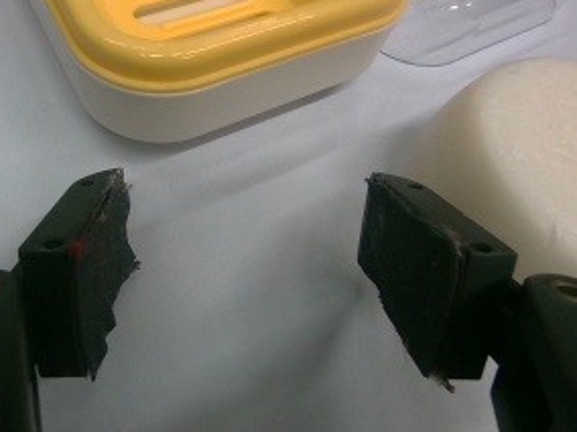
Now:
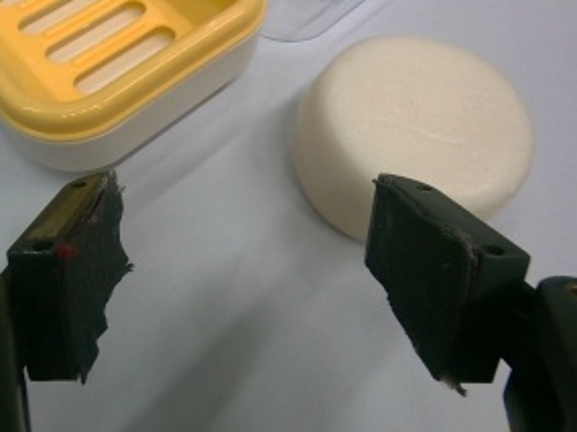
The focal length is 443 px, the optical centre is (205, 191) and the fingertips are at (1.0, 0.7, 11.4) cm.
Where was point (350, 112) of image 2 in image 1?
[512, 132]
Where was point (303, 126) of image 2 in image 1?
[433, 142]
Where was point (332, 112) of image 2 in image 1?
[487, 126]
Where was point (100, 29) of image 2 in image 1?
[198, 5]
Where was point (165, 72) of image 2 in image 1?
[273, 40]
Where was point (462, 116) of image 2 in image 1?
out of view
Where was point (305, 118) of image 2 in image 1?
[440, 132]
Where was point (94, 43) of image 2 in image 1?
[190, 13]
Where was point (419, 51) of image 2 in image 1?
out of view
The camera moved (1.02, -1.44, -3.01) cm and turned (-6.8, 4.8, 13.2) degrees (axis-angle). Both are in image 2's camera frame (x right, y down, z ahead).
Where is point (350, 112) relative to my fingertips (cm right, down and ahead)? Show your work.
Same point in image 1: (512, 132)
Lens distortion: small
With the camera's turn undone = (512, 132) rotated by (6.8, -4.8, -13.2) degrees = (442, 18)
Disparity in y = 18 - 112 = -94 px
Pixels from centre = 18 - 191 = -173 px
Depth = (focal length * move down - pixels from centre * move ahead) / disparity = (443 * (-1.44) - (-173) * (-3.01)) / (-94) = (-637.92 - 520.73) / (-94) = -1158.65 / (-94) = 12.3 cm
Right of the camera = (x - centre x) * depth / focal length = (350 - 205) * 12.3 / 443 = 4.0 cm
Down from the camera = (y - centre y) * depth / focal length = (112 - 191) * 12.3 / 443 = -2.2 cm
Offset = (right, down, depth) - fingertips = (4.0, -2.2, 12.3) - (1.0, 0.7, 11.4) = (3.0, -2.9, 0.9) cm
Between the fingers? no
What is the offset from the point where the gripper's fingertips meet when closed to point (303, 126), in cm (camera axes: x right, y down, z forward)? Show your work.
Same point in image 1: (433, 142)
Lens distortion: small
With the camera's turn undone = (433, 142) rotated by (6.8, -4.8, -13.2) degrees = (371, 45)
Disparity in y = 45 - 126 = -81 px
Pixels from centre = 45 - 191 = -146 px
Depth = (focal length * move down - pixels from centre * move ahead) / disparity = (443 * (-1.44) - (-146) * (-3.01)) / (-81) = (-637.92 - 439.46) / (-81) = -1077.38 / (-81) = 13.3 cm
Right of the camera = (x - centre x) * depth / focal length = (303 - 205) * 13.3 / 443 = 2.9 cm
Down from the camera = (y - centre y) * depth / focal length = (126 - 191) * 13.3 / 443 = -2.0 cm
Offset = (right, down, depth) - fingertips = (2.9, -2.0, 13.3) - (1.0, 0.7, 11.4) = (1.9, -2.7, 1.9) cm
Between the fingers? no
